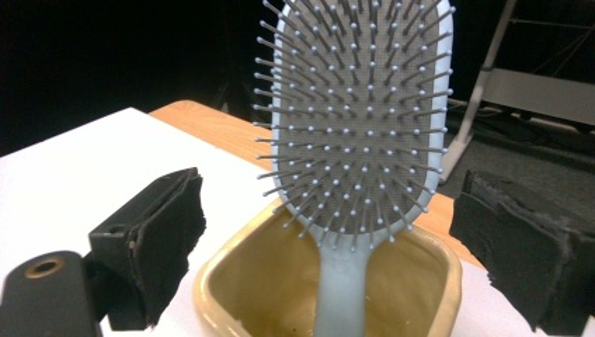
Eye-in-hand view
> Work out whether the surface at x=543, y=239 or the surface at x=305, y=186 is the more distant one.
surface at x=305, y=186
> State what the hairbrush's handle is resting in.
A yellowish container
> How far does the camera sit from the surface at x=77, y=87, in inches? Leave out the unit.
33.3
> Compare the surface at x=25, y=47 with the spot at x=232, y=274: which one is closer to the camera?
spot at x=232, y=274
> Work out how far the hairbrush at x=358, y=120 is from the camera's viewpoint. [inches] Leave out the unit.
3.7
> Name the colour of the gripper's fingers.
Black
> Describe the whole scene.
A pale blue-grey paddle hairbrush stands bristle-end up in a yellowish container, between two black gripper fingers. The container is on a table with a white surface and a wood-coloured part behind it. The background is dark, with a grey metal frame on the right.
